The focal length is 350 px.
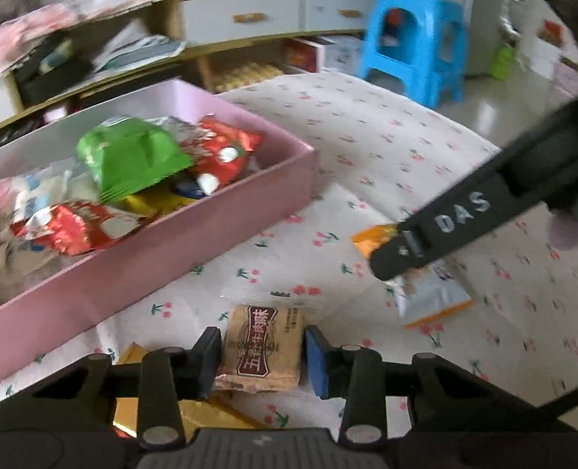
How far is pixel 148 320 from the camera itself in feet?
0.544

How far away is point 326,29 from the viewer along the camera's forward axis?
1.193 meters

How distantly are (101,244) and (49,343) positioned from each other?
0.066 m

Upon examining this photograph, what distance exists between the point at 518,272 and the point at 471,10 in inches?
71.77

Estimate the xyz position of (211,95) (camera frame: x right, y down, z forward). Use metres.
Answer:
(-0.066, -0.121, 0.278)

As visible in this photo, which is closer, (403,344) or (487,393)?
(487,393)

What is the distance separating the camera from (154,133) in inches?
7.18

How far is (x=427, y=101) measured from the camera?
1.152 metres

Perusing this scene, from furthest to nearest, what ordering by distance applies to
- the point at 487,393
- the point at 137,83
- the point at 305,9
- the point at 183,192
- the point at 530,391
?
1. the point at 305,9
2. the point at 137,83
3. the point at 183,192
4. the point at 530,391
5. the point at 487,393

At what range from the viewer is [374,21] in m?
1.135

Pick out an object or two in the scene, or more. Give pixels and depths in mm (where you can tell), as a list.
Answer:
- blue plastic stool (416, 41)
- tan beef-snack packet (264, 347): 136 mm
- pink box (152, 282): 174 mm

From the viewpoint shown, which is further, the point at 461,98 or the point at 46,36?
the point at 461,98

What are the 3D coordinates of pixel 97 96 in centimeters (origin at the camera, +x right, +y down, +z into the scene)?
(-55.3, -41.8, 84.7)

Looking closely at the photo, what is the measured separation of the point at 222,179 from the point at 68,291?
105mm

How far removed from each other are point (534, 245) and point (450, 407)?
0.753 feet

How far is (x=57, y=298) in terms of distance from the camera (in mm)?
132

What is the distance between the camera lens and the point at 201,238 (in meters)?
0.182

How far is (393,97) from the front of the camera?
14.91 inches
